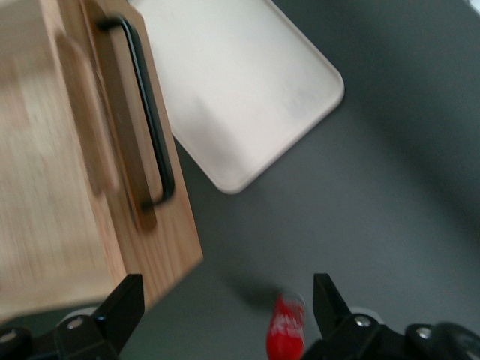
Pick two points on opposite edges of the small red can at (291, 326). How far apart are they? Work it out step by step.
Actual size ~ 5.2 cm
Edge pixels: (269, 326), (304, 326)
Size in the image = 304 - 269 = 35 px
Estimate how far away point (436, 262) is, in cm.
44.4
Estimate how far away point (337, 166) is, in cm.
46.3
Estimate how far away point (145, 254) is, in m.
0.229
